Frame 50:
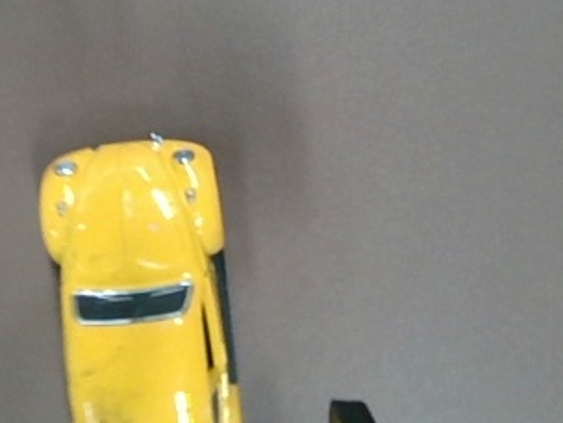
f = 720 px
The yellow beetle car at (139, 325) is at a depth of 0.175 m.
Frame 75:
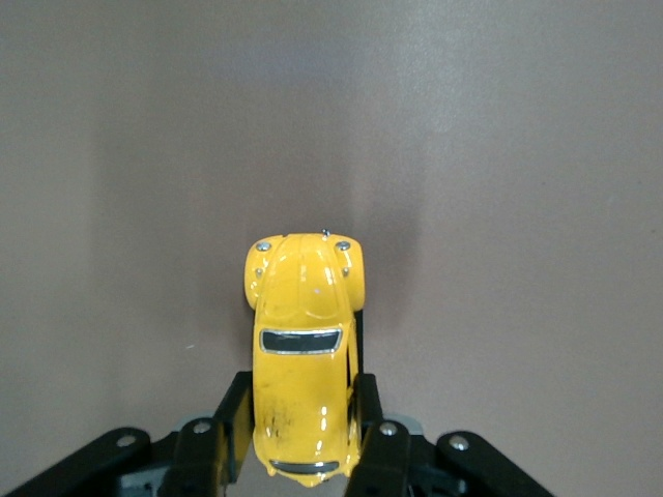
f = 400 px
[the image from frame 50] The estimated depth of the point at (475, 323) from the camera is 0.214 m.
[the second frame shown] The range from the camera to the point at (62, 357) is 0.176 m.
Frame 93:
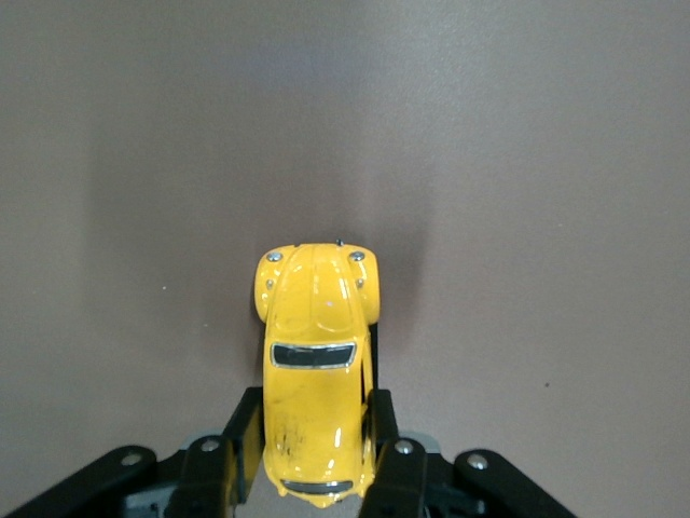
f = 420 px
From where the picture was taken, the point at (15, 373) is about 0.172 m away.
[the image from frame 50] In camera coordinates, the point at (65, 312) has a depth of 0.179 m.
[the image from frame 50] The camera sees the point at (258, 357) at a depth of 0.211 m.
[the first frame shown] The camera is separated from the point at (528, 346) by 0.217 m.
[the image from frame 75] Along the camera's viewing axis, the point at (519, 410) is 0.176 m out.
